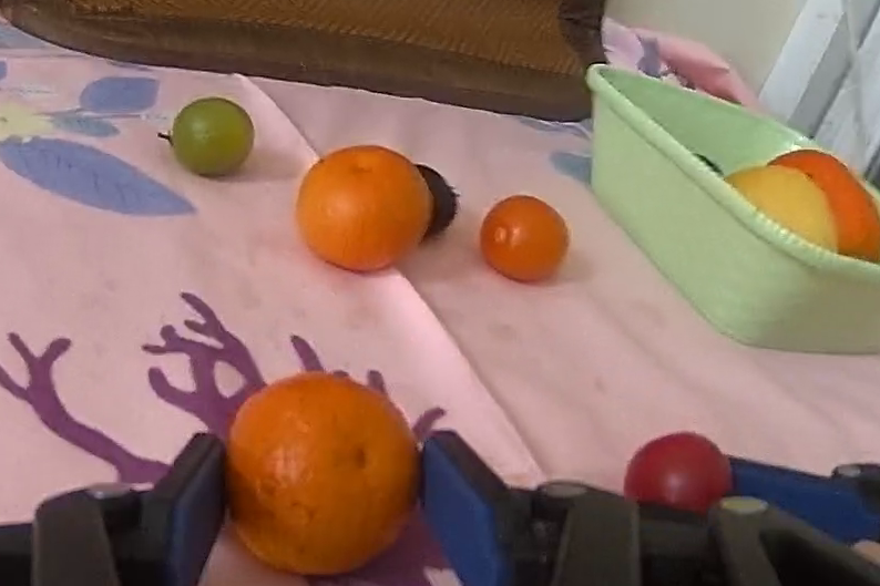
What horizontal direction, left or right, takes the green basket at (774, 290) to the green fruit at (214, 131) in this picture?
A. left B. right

A. left

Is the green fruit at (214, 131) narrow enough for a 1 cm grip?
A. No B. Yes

A. No

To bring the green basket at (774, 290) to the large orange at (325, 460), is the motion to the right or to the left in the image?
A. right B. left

B. left

